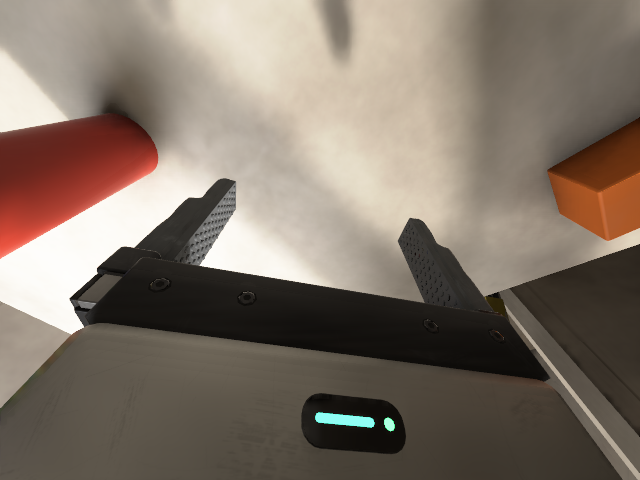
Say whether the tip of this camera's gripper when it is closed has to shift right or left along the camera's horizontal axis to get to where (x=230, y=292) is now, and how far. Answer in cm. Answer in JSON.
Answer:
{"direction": "left", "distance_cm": 2.5}

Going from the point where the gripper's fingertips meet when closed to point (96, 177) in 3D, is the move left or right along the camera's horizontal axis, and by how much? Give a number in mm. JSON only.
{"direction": "left", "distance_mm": 146}

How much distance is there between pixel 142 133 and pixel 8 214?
4.45 inches

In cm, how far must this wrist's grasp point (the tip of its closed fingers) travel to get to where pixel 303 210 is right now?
8.9

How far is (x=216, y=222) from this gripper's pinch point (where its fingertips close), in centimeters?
6.5

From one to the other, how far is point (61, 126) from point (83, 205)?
0.05m

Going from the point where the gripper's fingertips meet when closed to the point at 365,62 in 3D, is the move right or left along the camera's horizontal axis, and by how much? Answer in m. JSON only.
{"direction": "right", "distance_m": 0.031}

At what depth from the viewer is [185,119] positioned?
0.624 feet

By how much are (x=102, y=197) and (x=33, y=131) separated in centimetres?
4.5

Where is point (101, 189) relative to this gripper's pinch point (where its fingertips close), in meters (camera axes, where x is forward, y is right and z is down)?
(0.004, -0.148, -0.016)

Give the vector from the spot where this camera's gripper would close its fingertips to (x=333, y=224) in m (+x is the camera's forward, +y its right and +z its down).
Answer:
(0.095, 0.012, 0.001)

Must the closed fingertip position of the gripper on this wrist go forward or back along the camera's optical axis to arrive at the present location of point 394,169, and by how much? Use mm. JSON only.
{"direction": "forward", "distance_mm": 61}

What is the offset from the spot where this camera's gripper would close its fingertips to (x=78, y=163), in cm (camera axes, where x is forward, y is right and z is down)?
(-1.2, -14.7, -2.8)

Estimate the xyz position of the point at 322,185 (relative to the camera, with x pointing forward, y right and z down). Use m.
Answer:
(0.222, 0.002, -0.052)

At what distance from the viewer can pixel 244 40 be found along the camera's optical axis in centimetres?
16.1

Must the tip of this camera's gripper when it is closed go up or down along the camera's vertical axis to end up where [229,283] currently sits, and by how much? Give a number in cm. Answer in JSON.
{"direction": "down", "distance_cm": 2.9}

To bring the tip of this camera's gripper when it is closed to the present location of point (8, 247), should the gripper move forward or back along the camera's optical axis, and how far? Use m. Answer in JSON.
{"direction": "back", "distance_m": 0.040}

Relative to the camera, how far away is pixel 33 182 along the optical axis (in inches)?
4.62

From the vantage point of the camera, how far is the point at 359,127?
193 millimetres

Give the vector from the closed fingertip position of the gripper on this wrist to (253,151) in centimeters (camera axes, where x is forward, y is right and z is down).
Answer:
(5.3, -6.1, -6.0)
